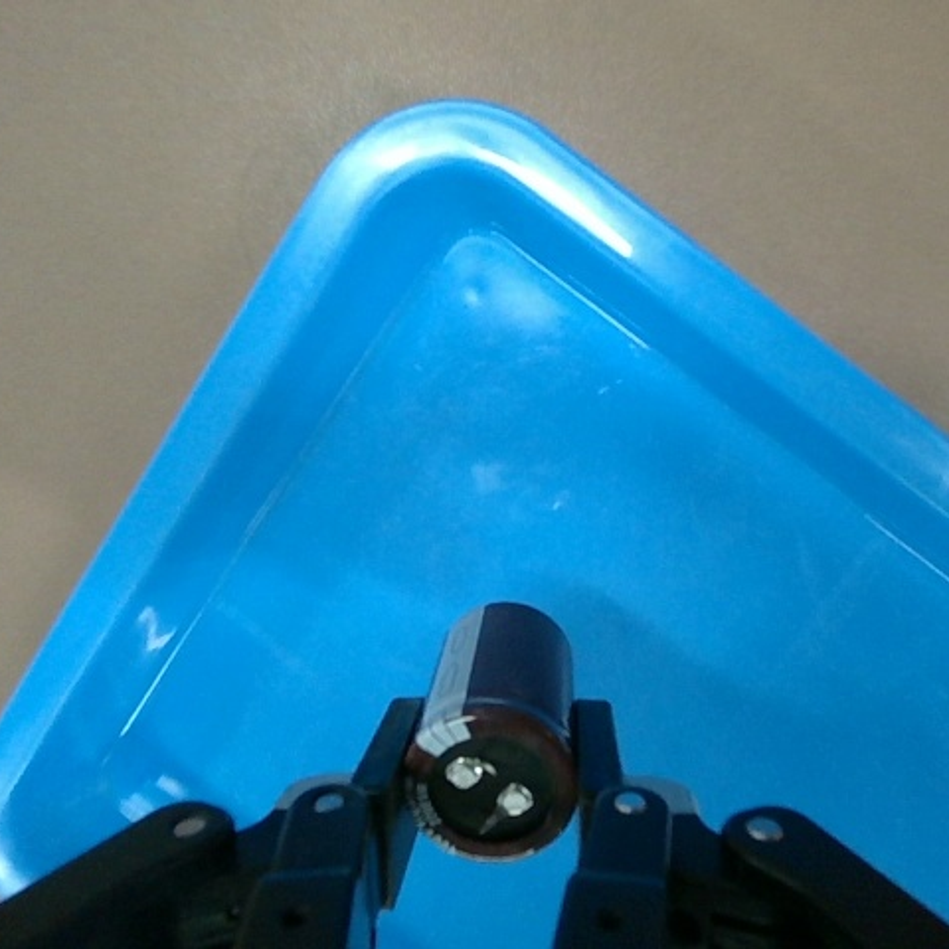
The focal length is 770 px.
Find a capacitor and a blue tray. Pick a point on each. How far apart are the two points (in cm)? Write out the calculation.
Capacitor: at (493, 789), depth ~ 13.5 cm
Blue tray: at (485, 386), depth ~ 20.5 cm
Difference across the image ~ 8.0 cm
Depth difference = 20.5 - 13.5 = 7.0 cm
Distance = sqrt(difference across the image**2 + depth difference**2) = sqrt(8.0**2 + 7.0**2) = 10.6 cm
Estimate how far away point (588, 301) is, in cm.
19.7
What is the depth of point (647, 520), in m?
0.21
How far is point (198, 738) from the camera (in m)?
0.24
